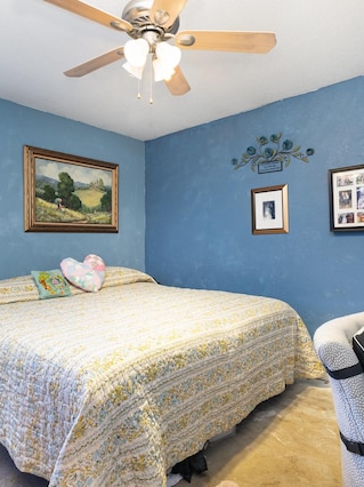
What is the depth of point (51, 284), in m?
2.881
